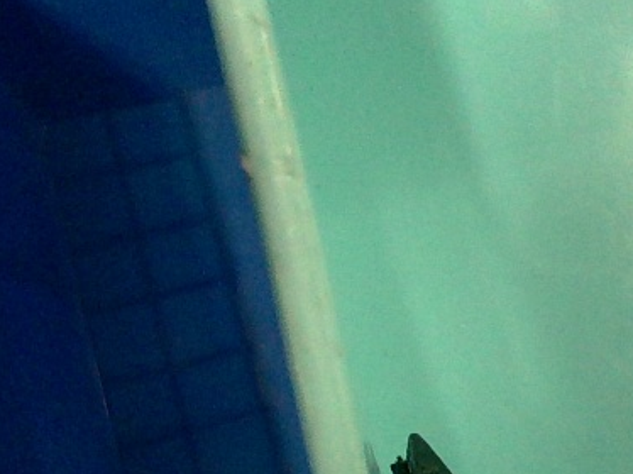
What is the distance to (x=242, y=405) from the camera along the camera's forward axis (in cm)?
27.4

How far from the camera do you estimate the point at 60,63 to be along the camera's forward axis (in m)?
0.270

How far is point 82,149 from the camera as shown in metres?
0.303

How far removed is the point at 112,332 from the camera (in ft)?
0.971

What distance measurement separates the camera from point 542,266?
0.154m

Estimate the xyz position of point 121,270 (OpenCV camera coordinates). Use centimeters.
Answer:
(-8.4, 1.5, 29.6)

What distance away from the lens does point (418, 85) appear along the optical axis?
155mm

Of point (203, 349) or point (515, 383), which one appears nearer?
point (515, 383)

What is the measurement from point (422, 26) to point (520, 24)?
0.072 feet

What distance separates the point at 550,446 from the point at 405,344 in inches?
1.56

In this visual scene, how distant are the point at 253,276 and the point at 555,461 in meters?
0.166

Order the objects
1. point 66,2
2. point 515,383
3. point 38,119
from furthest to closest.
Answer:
point 38,119
point 66,2
point 515,383

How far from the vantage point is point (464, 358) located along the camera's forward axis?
0.149 m

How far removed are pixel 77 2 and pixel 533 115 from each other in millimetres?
156

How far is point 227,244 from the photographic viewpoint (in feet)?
0.940

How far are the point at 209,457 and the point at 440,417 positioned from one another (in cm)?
16.3

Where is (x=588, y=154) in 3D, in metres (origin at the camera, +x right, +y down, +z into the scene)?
(0.061, -0.018, 0.157)

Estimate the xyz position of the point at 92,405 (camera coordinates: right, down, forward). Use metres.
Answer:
(-0.095, 0.072, 0.286)

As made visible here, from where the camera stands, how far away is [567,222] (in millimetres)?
155

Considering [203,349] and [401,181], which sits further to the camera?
[203,349]

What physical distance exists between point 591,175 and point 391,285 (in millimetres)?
52

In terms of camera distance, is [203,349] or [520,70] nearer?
[520,70]

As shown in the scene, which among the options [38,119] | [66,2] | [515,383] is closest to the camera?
[515,383]
